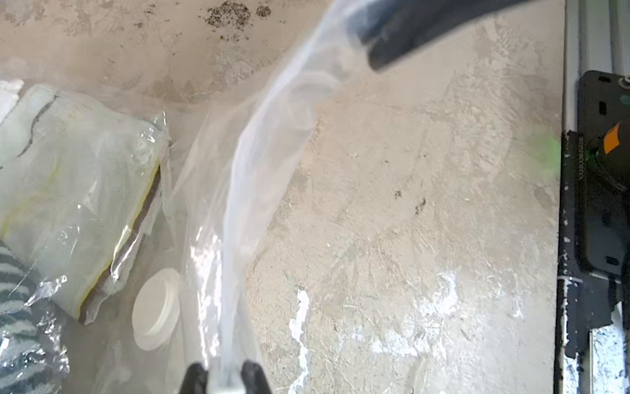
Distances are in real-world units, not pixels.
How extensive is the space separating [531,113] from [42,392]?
1.643 ft

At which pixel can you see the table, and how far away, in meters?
(426, 245), 0.375 meters

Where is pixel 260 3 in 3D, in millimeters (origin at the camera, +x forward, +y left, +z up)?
(480, 71, 233)

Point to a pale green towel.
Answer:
(67, 184)

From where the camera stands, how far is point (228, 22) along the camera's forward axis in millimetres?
463

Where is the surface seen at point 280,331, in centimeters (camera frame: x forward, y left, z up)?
(33.2, 3.1, -10.3)

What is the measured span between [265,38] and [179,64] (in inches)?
4.27

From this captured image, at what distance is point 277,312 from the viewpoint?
1.105 feet

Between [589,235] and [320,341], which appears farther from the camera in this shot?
[589,235]

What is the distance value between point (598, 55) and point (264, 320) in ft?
1.442

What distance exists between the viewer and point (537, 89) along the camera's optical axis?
45.8 centimetres

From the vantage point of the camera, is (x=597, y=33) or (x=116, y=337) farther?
(x=597, y=33)

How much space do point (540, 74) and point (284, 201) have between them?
0.998 feet

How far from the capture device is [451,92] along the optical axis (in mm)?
447

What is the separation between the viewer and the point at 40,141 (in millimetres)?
342

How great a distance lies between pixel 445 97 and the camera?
443mm

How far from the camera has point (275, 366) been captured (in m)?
0.321

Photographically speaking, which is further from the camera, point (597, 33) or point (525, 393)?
point (597, 33)

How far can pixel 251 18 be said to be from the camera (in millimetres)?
470
